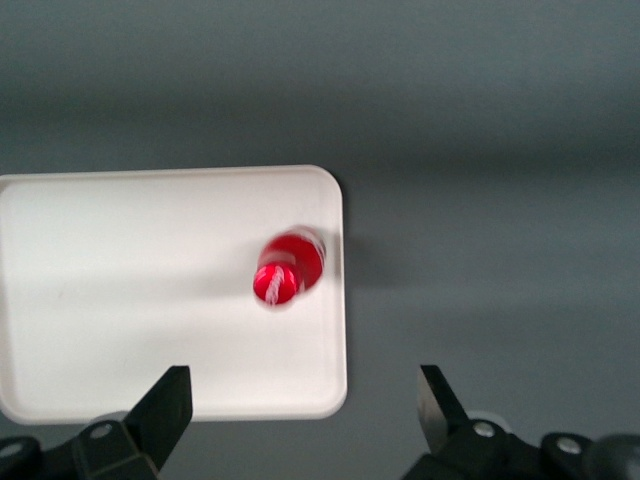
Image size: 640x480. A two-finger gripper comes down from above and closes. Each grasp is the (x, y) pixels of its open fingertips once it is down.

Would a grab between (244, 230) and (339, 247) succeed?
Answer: No

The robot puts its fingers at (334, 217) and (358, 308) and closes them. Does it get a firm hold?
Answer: No

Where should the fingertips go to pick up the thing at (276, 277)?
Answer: [[274, 227], [291, 320]]

